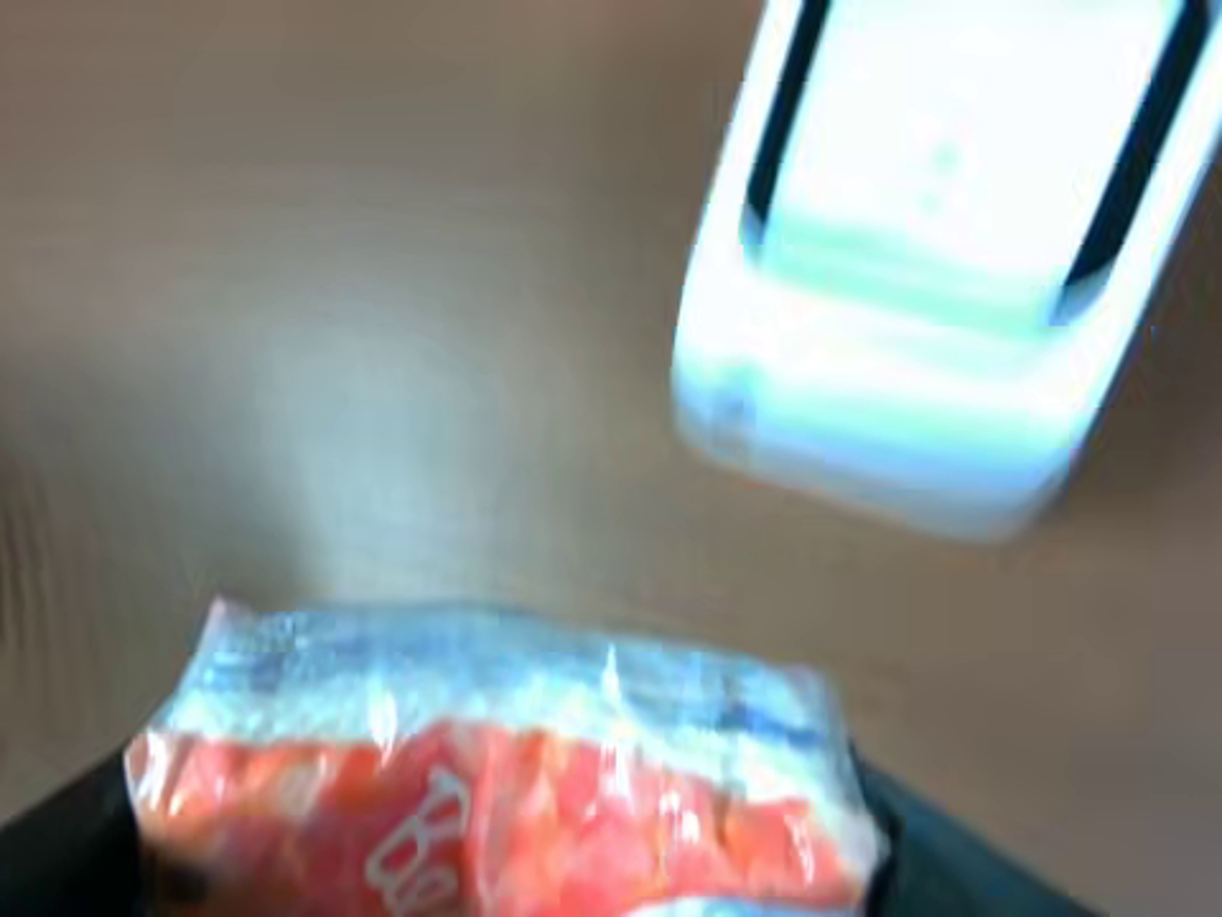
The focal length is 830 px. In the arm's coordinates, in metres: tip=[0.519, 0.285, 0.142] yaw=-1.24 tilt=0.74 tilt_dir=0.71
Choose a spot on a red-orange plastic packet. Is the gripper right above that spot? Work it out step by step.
Red-orange plastic packet: at (500, 762)
Spot straight below the gripper: (489, 758)
Error right in the image ≈ 0.010 m
Error up in the image ≈ 0.003 m
Image right, in the arm's axes = (cos(yaw), sin(yaw)) = (cos(-1.24), sin(-1.24)) = (0.325, -0.946)
Image up, in the arm's axes = (-sin(yaw), cos(yaw)) = (0.946, 0.325)
Move = error right * image right + error up * image up = 0.010 * (0.325, -0.946) + 0.003 * (0.946, 0.325) = (0.006, -0.008) m
New position = tip + move = (0.519, 0.285) + (0.006, -0.008) = (0.525, 0.277) m
Distance to move = sqrt(0.006^2 + (-0.008)^2) = 0.010 m
Lined up (within 0.02 m)? 0.010 < 0.02, so yes
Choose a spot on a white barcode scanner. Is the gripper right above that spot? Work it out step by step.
White barcode scanner: at (958, 255)
Spot straight below the gripper: (489, 758)
Error right in the image ≈ 0.074 m
Error up in the image ≈ 0.092 m
Image right, in the arm's axes = (cos(yaw), sin(yaw)) = (cos(-1.24), sin(-1.24)) = (0.325, -0.946)
Image up, in the arm's axes = (-sin(yaw), cos(yaw)) = (0.946, 0.325)
Move = error right * image right + error up * image up = 0.074 * (0.325, -0.946) + 0.092 * (0.946, 0.325) = (0.111, -0.040) m
New position = tip + move = (0.519, 0.285) + (0.111, -0.040) = (0.630, 0.245) m
Distance to move = sqrt(0.111^2 + (-0.040)^2) = 0.118 m
Lined up (within 0.02 m)? 0.118 >= 0.02, so no
